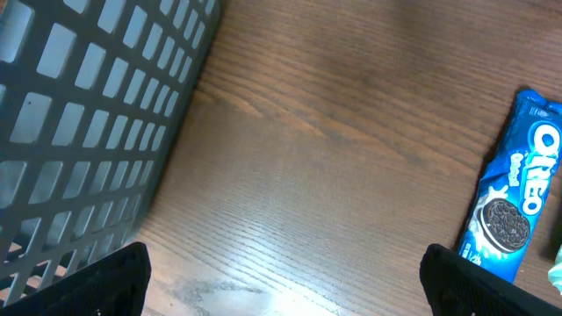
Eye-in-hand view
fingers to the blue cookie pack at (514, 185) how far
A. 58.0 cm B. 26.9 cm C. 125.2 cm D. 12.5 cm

B. 26.9 cm

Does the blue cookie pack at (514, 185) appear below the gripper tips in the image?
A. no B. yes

A. no

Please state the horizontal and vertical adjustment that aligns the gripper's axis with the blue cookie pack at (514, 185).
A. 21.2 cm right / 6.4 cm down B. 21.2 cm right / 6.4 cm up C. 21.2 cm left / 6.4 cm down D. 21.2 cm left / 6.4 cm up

A. 21.2 cm right / 6.4 cm down

